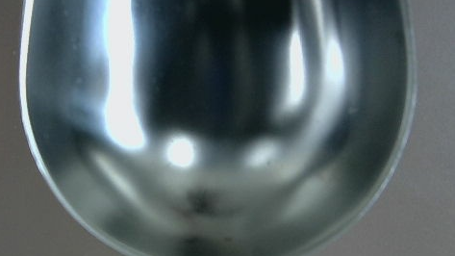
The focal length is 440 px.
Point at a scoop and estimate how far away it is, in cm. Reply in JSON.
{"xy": [216, 78], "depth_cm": 13.6}
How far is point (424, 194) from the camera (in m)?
0.346
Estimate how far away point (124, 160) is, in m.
0.133
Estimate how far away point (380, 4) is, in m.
0.139
